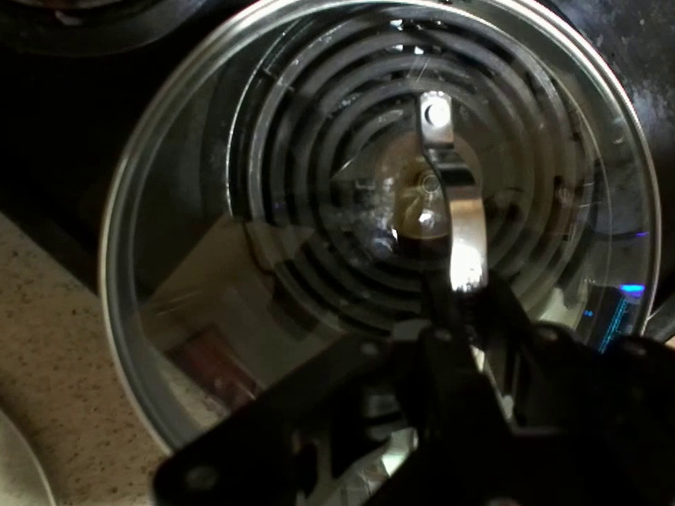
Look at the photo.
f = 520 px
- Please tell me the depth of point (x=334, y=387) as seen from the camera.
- 106 mm, roughly.
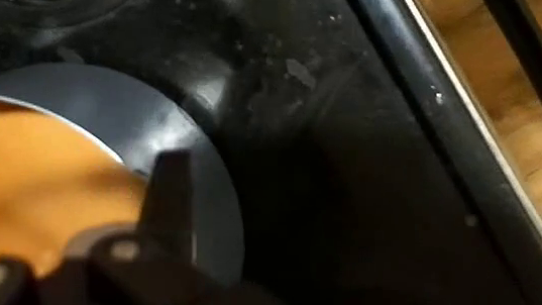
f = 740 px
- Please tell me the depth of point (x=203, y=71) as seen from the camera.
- 451 mm, roughly.
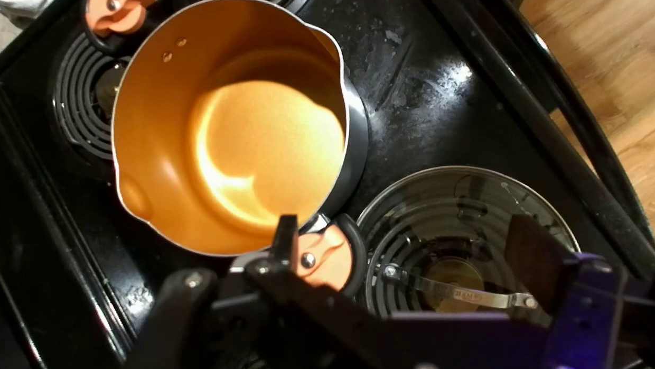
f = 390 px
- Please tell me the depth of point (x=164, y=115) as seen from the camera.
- 432 mm, roughly.
